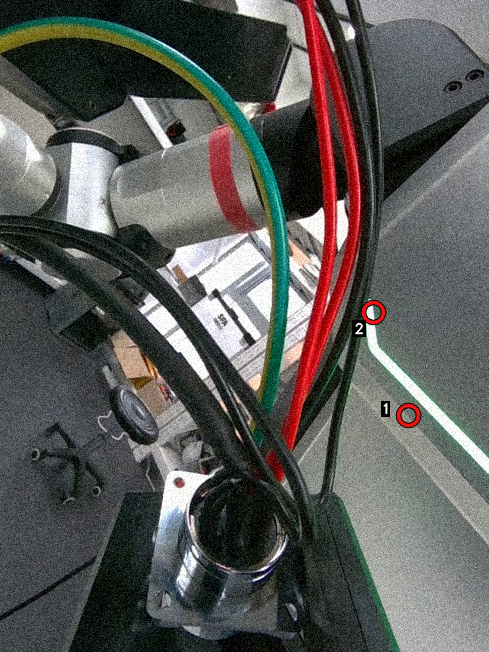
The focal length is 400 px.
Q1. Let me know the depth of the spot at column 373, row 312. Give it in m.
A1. Close to 0.169 metres.

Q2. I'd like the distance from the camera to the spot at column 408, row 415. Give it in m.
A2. Maybe 0.151 metres.

